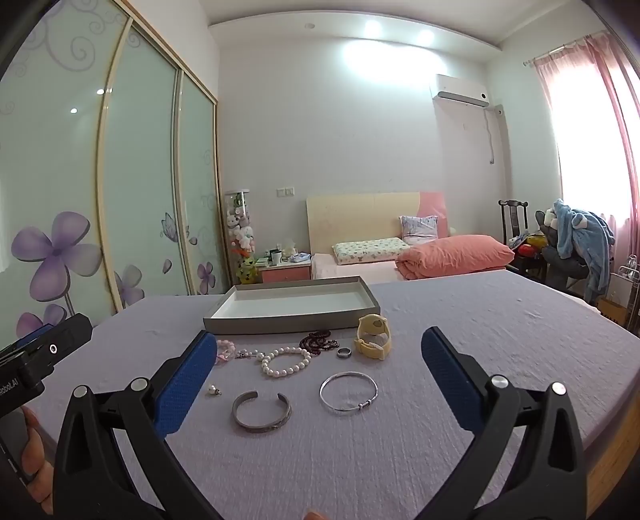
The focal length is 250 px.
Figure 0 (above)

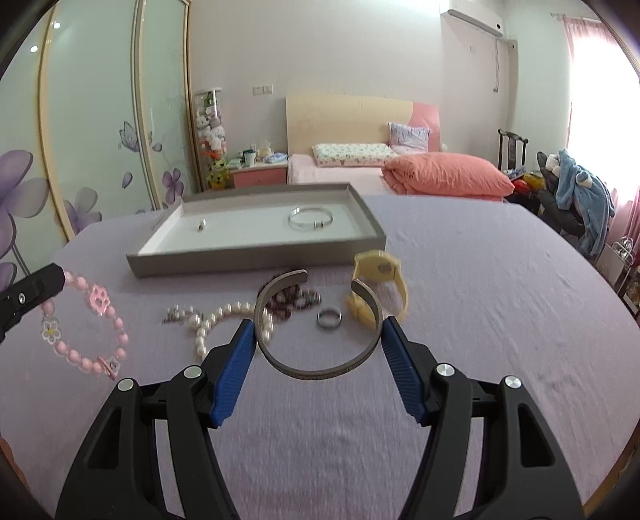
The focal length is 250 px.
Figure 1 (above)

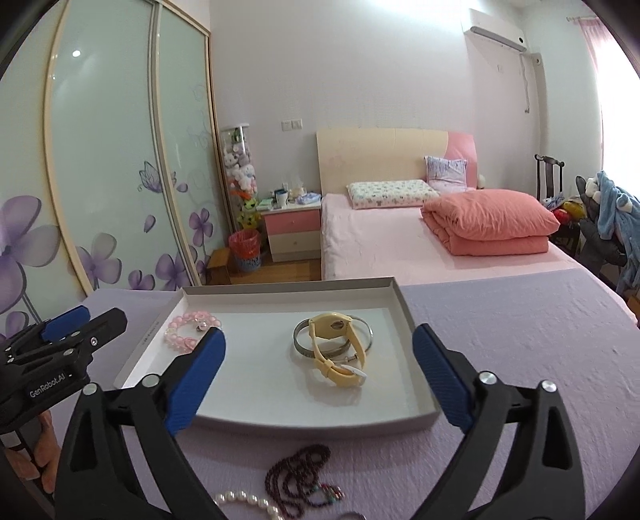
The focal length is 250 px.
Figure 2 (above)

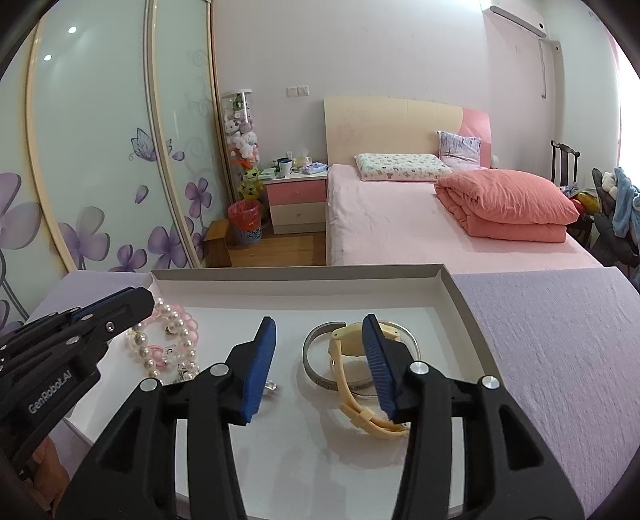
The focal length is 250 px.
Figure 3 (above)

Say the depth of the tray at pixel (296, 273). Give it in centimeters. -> 23.8 cm
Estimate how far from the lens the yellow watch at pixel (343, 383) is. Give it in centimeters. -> 13.6 cm
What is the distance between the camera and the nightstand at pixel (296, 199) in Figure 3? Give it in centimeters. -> 176.3 cm
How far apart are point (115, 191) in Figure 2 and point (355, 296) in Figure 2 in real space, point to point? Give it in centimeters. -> 118.1 cm
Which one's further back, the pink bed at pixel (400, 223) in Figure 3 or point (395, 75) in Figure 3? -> Point (395, 75) in Figure 3
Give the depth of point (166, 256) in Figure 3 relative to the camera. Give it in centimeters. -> 120.6 cm
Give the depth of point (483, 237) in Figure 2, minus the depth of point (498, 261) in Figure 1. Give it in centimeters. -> 64.5 cm
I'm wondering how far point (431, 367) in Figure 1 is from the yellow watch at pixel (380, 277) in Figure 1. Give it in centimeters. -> 16.6 cm
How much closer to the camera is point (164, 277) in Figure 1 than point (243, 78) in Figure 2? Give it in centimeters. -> 138.4 cm
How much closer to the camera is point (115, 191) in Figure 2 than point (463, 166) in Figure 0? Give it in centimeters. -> 157.3 cm
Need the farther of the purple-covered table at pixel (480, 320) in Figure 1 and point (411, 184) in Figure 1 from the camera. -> Point (411, 184) in Figure 1
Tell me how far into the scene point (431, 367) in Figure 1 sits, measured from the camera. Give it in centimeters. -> 7.6 cm
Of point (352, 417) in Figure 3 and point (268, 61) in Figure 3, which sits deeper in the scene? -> Point (268, 61) in Figure 3
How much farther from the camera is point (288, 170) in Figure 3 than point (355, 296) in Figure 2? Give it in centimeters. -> 140.8 cm
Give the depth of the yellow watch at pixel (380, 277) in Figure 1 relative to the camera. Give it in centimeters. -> 24.0 cm
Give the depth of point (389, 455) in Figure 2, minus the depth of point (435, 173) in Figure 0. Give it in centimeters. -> -225.5 cm
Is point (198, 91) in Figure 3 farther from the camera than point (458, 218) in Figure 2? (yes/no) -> Yes
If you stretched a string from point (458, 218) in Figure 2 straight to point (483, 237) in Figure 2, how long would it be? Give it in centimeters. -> 15.2 cm
